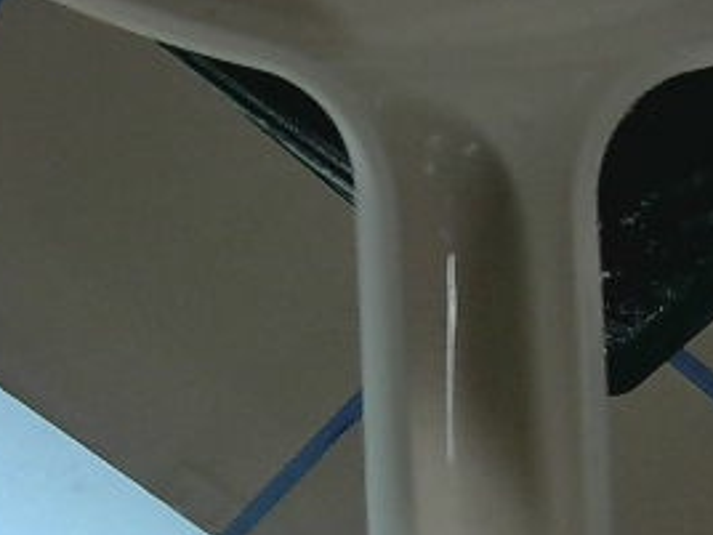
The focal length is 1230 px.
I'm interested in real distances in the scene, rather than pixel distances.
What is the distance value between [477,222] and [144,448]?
0.496 metres

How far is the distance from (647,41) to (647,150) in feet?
0.795

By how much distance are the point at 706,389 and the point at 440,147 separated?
1.440ft

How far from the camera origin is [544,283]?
149mm

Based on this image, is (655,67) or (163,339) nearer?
(655,67)

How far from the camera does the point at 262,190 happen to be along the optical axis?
1.785ft

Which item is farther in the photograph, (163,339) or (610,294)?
(163,339)

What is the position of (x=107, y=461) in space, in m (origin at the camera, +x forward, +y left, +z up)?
(0.629, 0.125, -0.098)

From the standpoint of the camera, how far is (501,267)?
0.490 feet

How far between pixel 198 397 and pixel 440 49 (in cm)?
43.3

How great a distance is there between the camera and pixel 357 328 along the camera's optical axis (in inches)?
22.49

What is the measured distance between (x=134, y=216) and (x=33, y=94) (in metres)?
0.069

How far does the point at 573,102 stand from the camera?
0.156 metres

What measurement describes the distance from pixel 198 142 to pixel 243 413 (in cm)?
14.2

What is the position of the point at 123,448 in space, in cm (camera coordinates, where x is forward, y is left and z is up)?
(62.3, 11.6, -9.1)

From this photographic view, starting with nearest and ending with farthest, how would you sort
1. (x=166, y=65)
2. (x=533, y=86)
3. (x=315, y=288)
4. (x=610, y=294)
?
(x=533, y=86) < (x=610, y=294) < (x=166, y=65) < (x=315, y=288)

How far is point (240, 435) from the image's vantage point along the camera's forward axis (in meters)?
0.609

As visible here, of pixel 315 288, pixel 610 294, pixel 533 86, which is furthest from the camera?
pixel 315 288

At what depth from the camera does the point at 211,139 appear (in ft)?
1.760

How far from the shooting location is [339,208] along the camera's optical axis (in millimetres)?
545

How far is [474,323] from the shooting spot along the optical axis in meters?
0.149

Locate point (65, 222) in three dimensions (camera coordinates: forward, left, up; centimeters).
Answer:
(56.6, 13.3, 2.1)

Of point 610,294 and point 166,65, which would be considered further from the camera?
point 166,65
